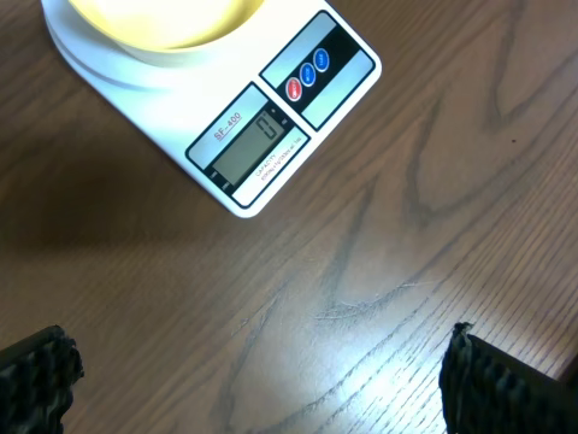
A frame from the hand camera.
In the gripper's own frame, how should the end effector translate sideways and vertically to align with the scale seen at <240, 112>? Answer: Left 15 mm / up 20 mm
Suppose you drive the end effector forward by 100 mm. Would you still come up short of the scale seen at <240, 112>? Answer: Yep
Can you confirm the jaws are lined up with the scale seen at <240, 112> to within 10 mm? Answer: Nope
